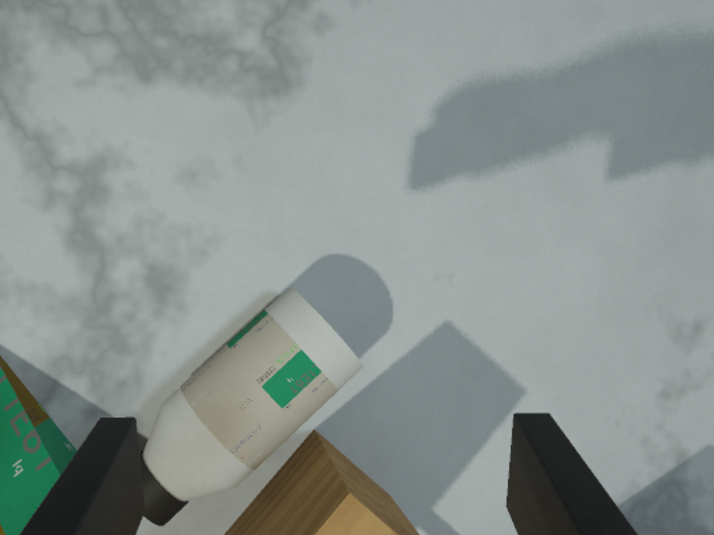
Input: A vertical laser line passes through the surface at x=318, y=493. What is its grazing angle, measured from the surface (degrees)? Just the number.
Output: 0
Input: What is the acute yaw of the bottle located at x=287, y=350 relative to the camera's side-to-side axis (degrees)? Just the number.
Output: 43
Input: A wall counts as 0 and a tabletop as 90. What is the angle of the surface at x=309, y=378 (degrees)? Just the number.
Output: 70
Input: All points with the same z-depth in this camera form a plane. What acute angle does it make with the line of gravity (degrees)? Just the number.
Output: 80
